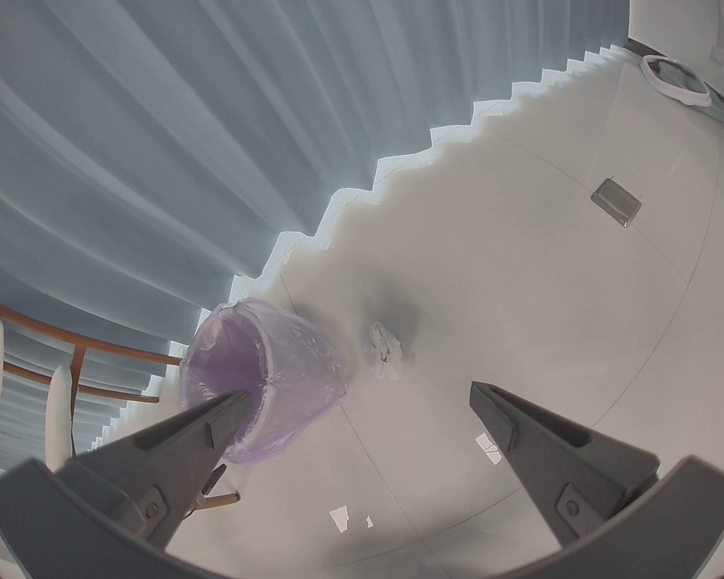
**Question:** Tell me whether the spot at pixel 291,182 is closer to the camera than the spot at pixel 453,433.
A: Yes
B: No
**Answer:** B

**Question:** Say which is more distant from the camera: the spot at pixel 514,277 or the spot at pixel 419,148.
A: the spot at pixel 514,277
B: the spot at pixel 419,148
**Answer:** B

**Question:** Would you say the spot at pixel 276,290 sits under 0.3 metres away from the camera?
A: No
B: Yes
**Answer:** A

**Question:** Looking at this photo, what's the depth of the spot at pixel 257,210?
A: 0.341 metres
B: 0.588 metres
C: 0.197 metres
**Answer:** B

